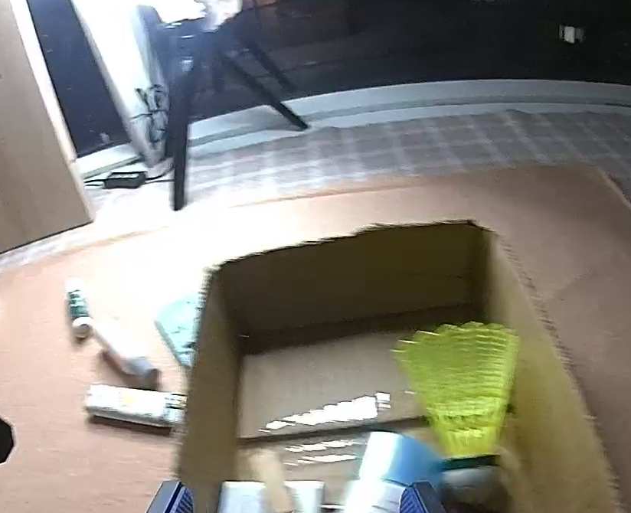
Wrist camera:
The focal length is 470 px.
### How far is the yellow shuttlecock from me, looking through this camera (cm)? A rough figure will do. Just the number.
20

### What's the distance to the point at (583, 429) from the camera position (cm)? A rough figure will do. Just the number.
16

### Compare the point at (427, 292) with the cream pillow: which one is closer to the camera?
No cream pillow in view

